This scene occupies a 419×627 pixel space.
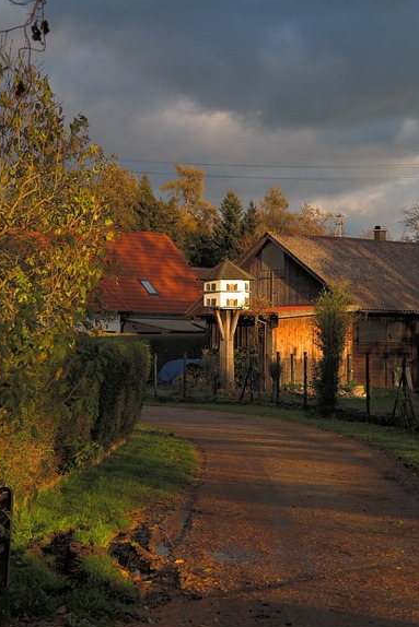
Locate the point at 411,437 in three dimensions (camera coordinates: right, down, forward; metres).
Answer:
(4.49, 2.76, 19.44)

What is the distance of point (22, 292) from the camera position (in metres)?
6.48

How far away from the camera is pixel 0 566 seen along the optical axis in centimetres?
672

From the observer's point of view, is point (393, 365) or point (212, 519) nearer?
point (212, 519)

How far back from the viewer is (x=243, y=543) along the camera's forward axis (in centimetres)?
890

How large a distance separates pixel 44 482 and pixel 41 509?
3.47ft

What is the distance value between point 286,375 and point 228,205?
41505 millimetres

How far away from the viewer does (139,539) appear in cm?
912

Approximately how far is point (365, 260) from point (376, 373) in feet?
22.3

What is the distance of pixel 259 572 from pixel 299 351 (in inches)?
1196

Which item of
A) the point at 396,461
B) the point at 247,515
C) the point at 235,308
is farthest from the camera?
the point at 235,308

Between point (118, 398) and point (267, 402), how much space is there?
1672 cm

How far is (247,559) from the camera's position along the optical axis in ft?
27.0

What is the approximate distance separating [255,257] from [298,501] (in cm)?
3343

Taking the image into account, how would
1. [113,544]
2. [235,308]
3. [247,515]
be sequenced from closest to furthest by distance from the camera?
[113,544] < [247,515] < [235,308]

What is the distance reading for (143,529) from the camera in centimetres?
961

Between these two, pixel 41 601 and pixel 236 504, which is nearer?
pixel 41 601

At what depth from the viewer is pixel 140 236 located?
56.8m

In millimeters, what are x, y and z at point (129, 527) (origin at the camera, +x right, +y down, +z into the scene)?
(-875, 2342, 9618)

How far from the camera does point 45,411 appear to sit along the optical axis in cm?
837

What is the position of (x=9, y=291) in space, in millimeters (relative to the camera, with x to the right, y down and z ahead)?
(-1558, -175, 6837)

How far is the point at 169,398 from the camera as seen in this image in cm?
3397

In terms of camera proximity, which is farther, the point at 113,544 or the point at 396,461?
the point at 396,461
